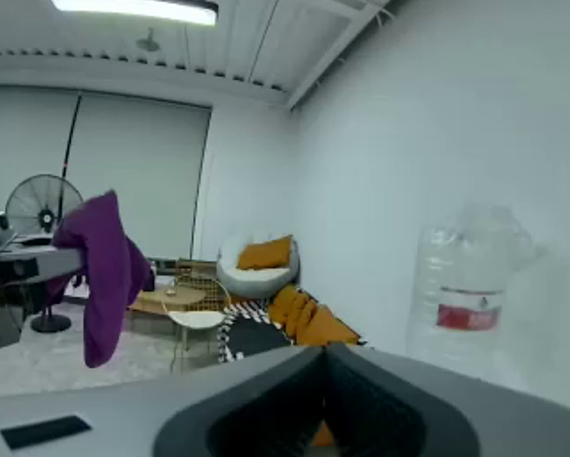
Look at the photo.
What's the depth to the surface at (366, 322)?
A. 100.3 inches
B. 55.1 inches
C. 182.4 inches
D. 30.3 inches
B. 55.1 inches

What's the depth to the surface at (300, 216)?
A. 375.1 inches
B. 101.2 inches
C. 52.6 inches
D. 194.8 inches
B. 101.2 inches

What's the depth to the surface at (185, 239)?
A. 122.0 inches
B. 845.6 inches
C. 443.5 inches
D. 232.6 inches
A. 122.0 inches

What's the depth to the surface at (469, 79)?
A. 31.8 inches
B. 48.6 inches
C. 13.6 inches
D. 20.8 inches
A. 31.8 inches

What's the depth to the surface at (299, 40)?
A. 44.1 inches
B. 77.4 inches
B. 77.4 inches

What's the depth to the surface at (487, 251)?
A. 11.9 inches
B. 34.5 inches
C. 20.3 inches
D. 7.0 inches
C. 20.3 inches

